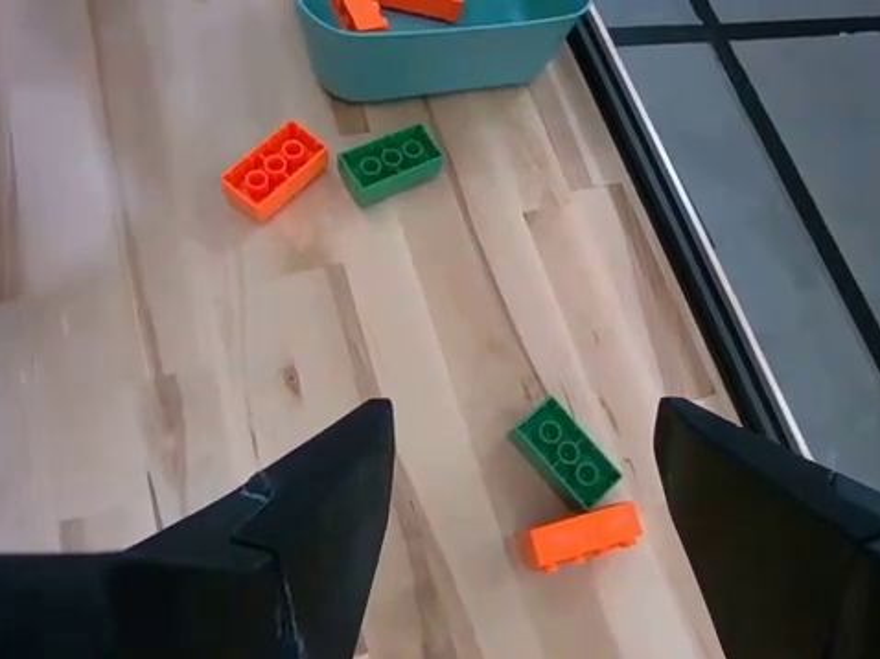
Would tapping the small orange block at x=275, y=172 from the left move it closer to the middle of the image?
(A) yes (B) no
A
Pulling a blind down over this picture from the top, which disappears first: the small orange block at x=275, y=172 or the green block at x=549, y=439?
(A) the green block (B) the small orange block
B
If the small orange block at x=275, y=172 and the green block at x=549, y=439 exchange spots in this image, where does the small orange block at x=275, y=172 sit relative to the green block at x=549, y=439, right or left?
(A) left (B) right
B
